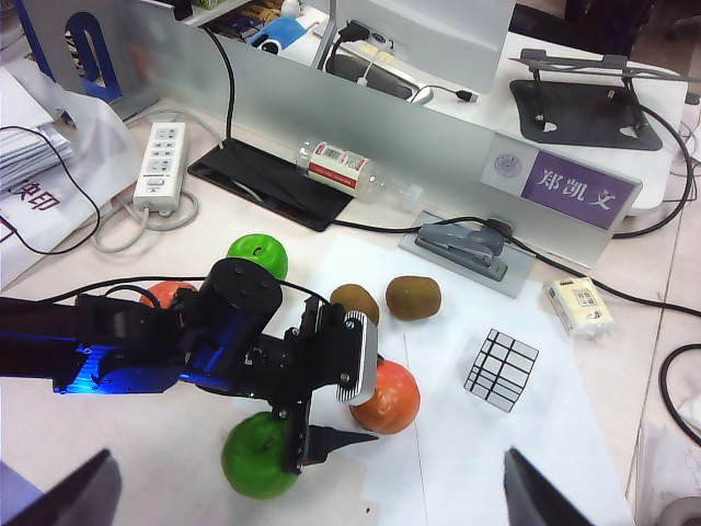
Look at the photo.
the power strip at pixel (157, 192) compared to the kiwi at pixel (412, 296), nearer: kiwi
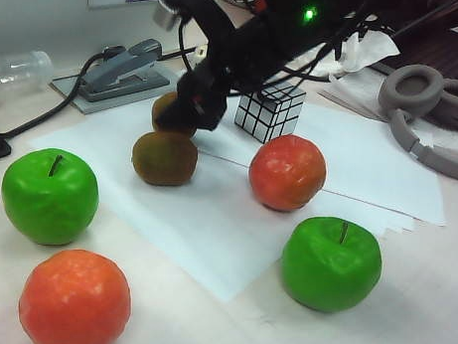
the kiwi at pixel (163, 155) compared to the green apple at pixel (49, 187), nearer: green apple
